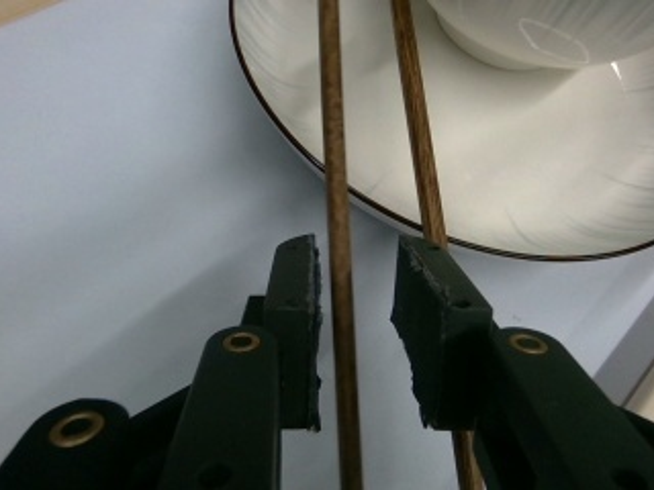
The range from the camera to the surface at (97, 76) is 0.164 meters.
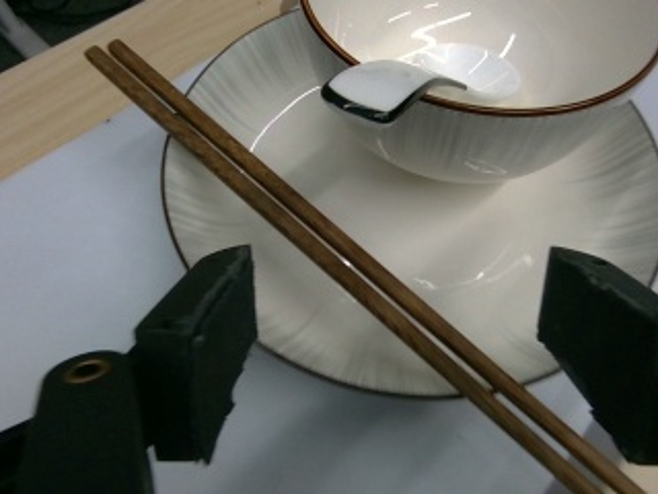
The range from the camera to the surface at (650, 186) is 0.156 meters.
